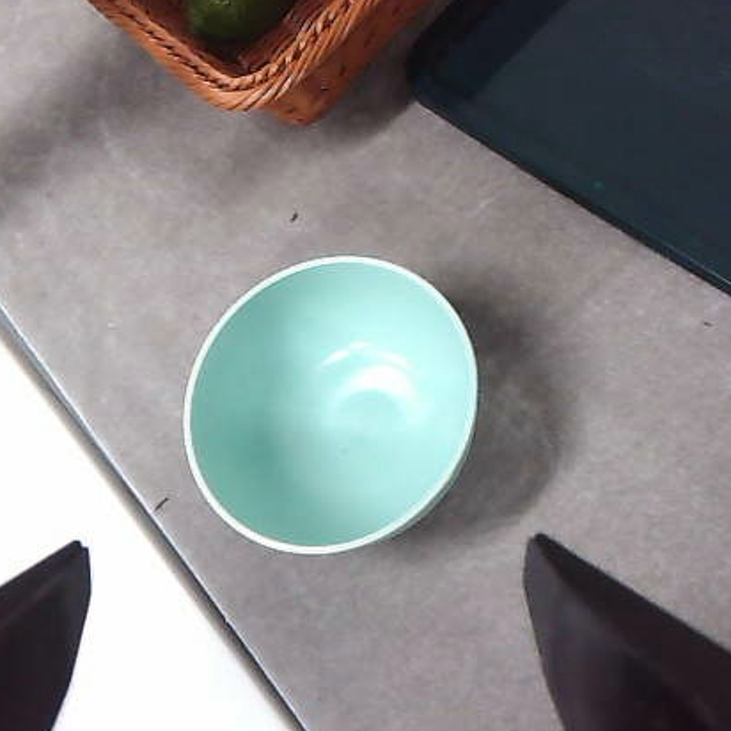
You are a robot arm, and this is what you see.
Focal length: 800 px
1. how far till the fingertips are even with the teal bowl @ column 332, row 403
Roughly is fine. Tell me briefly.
About 228 mm.
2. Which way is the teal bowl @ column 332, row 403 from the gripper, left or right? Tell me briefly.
Right, that's it.
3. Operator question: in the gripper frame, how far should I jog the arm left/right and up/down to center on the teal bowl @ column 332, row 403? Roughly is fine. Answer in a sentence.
It's 11 mm right and 72 mm down in the gripper's frame.
